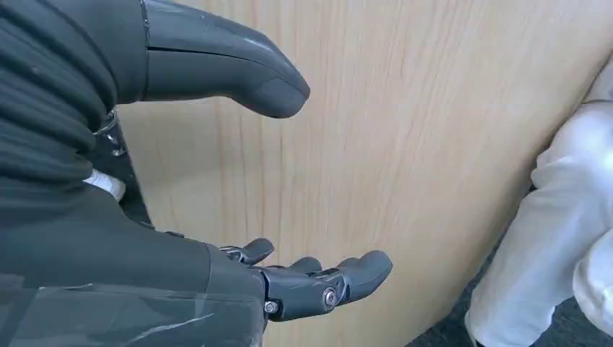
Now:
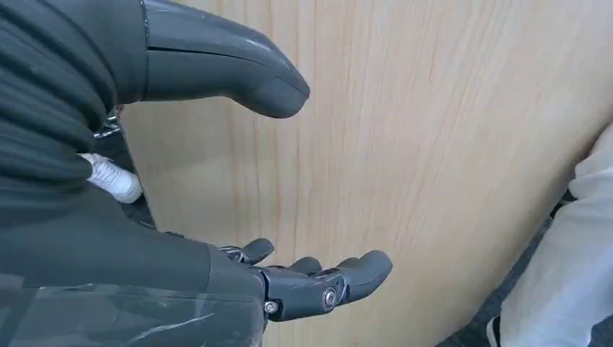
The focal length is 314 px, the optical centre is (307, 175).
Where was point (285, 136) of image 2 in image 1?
[270, 141]
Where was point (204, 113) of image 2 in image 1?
[193, 122]
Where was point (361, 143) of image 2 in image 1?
[341, 146]
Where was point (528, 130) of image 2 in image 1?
[494, 128]
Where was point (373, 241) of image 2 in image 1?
[353, 241]
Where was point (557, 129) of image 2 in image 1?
[520, 127]
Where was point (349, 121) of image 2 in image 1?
[329, 126]
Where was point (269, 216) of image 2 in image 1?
[257, 219]
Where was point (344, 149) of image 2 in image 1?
[326, 152]
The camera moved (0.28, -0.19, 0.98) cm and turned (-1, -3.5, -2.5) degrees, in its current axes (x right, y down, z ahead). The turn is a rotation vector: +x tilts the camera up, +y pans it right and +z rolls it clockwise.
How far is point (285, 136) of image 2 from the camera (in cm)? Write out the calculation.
Match in image 1: (270, 141)
Lens distortion: small
Corrected for the turn = (270, 141) rotated by (1, 3.5, 2.5) degrees = (291, 134)
Disparity in x = 291 - 285 = 6 px, too small to triangulate
Depth by eye ≈ 17.0 cm
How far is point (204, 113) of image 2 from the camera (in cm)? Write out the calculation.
Match in image 1: (193, 122)
Lens distortion: small
Corrected for the turn = (193, 122) rotated by (1, 3.5, 2.5) degrees = (216, 113)
Disparity in x = 216 - 204 = 12 px
Pixels from centre = 216 - 307 = -91 px
Depth = (focal length · move right - pixels from centre · move ahead) / disparity = (314 · 0.28 - (-91) · 0.98) / 12 = (87.92 - (-89.18)) / 12 = 177.1 / 12 = 14.8 cm
